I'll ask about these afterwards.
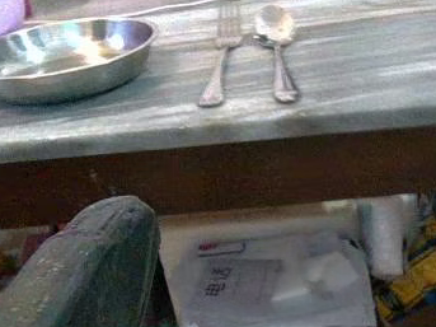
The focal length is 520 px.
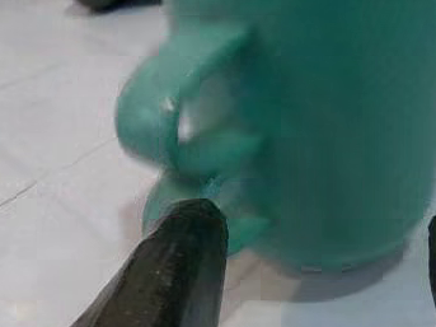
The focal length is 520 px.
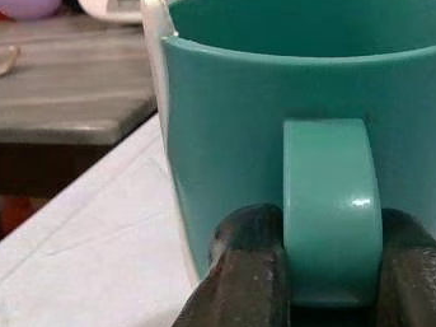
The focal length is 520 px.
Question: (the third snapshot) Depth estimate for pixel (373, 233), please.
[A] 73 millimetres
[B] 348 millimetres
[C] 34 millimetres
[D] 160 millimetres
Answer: A

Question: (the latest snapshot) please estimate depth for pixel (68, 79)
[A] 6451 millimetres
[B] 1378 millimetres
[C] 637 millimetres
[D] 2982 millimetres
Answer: C

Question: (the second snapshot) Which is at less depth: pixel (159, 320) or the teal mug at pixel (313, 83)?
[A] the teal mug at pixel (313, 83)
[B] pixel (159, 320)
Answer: B

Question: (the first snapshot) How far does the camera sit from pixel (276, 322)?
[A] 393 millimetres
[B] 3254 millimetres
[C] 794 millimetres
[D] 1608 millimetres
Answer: C

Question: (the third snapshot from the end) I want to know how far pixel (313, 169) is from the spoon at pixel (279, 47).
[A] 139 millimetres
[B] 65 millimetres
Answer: A

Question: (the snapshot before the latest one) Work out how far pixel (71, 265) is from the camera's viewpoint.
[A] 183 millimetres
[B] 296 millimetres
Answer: A

